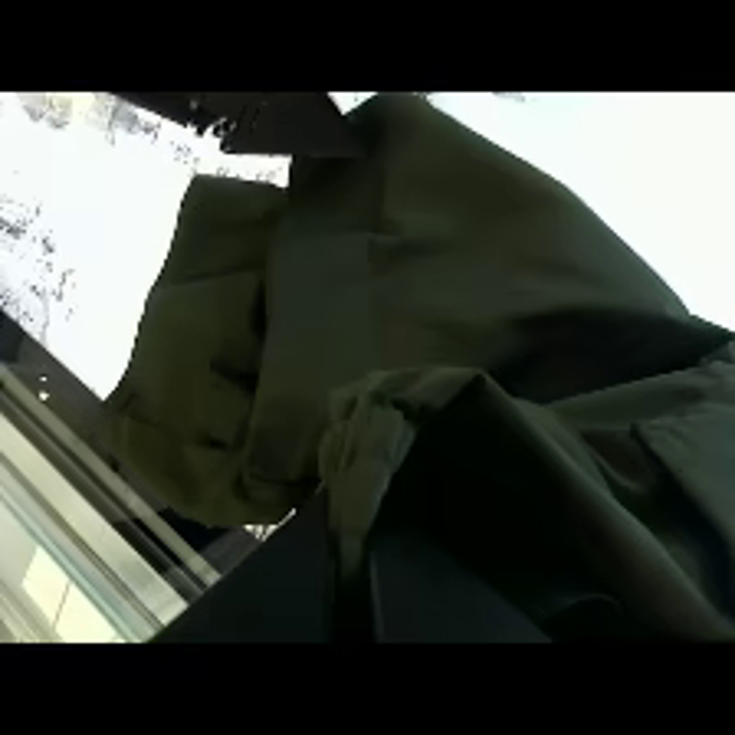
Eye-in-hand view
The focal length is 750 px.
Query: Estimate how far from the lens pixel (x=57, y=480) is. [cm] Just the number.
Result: 59.9
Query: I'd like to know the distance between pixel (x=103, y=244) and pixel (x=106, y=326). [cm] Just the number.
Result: 6.3
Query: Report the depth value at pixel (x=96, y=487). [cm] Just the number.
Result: 58.0
